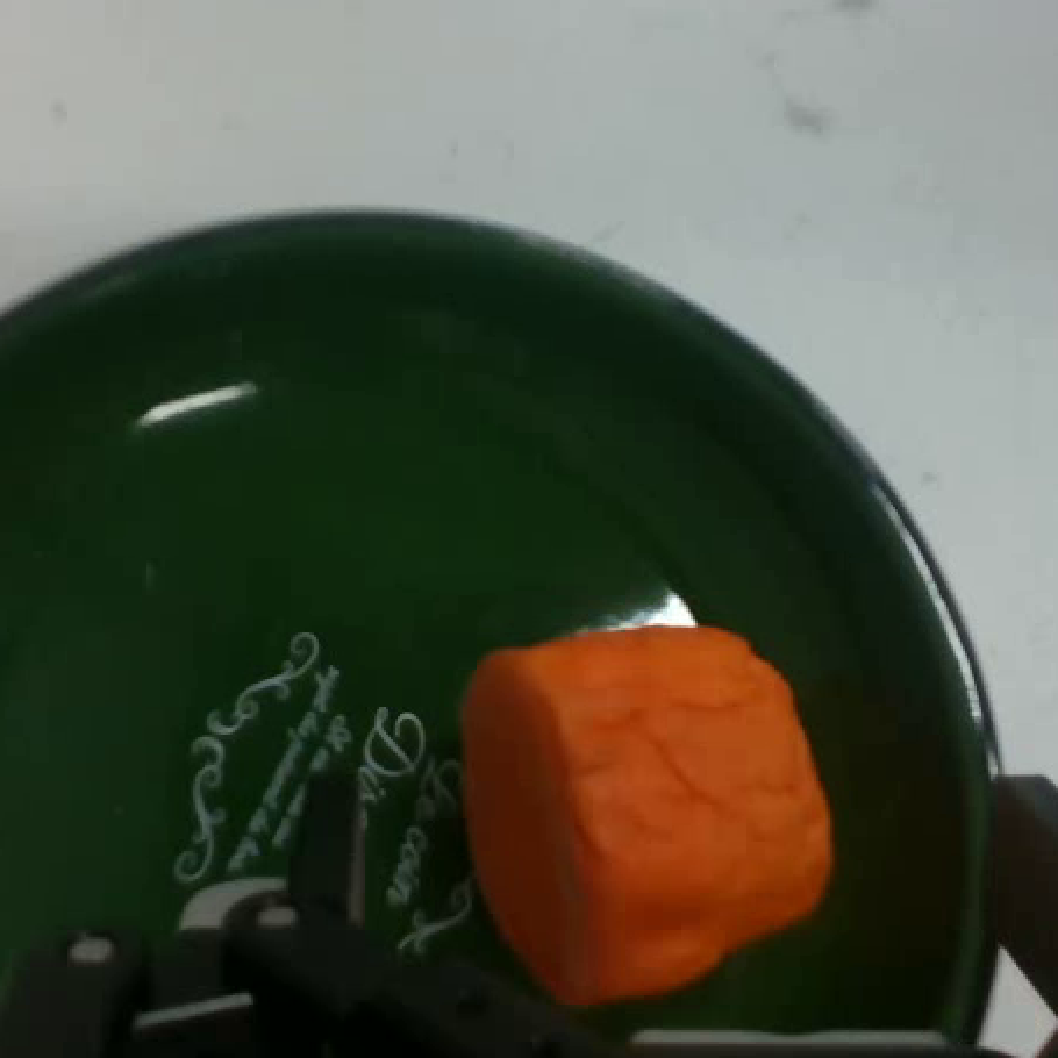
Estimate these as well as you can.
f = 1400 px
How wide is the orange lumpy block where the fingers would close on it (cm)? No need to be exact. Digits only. 6
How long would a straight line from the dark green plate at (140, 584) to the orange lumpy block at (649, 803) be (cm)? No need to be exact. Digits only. 12
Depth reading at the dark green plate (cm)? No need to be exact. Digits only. 28
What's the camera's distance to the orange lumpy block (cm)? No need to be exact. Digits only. 22
